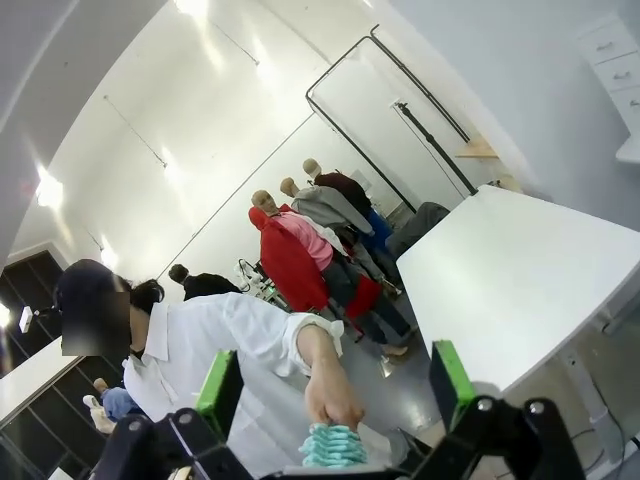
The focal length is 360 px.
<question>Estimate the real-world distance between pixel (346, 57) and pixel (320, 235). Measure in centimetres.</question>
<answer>That's roughly 201.9 centimetres.</answer>
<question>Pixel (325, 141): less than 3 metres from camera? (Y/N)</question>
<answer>N.</answer>
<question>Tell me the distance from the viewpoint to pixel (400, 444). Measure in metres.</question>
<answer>1.272 metres, roughly.</answer>
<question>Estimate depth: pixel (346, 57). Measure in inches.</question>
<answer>Close to 129.9 inches.</answer>
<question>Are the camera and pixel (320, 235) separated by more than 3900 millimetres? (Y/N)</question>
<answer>N.</answer>
